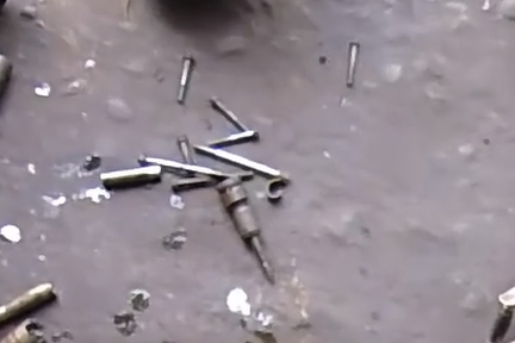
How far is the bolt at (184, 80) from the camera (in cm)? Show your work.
Edges: (189, 55), (181, 105)
Real size ≈ 4.5 cm
Size in the image = √((189 − 181)² + (105 − 55)²) = 51 px
Focal length ≈ 730 px
Depth = focal length × real size ÷ size in the image = 730 × 4.5 ÷ 51 = 64.4 cm
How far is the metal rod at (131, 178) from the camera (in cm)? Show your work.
Edges: (100, 183), (162, 172)
Real size ≈ 5.4 cm
Size in the image = √((162 − 100)² + (183 − 172)²) = 63 px
Depth = focal length × real size ÷ size in the image = 730 × 5.4 ÷ 63 = 62.6 cm
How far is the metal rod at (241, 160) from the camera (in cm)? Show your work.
Edges: (195, 145), (285, 178)
Real size ≈ 8.3 cm
Size in the image = √((285 − 195)² + (178 − 145)²) = 96 px
Depth = focal length × real size ÷ size in the image = 730 × 8.3 ÷ 96 = 63.1 cm
